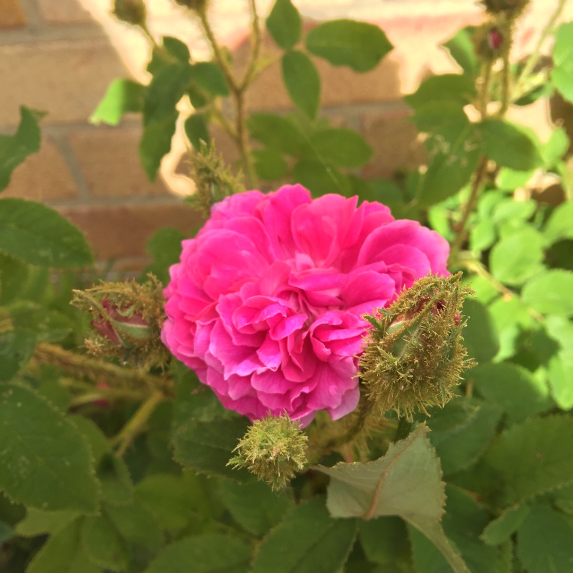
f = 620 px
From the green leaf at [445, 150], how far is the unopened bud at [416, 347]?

0.145 meters

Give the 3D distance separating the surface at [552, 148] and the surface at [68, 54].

0.268 meters

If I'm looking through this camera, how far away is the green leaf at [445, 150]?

0.255 meters

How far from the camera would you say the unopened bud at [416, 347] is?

0.134 meters

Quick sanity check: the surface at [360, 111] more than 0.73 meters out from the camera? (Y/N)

N

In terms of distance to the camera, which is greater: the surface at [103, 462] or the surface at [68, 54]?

The surface at [68, 54]

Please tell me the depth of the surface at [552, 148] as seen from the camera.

0.327 meters

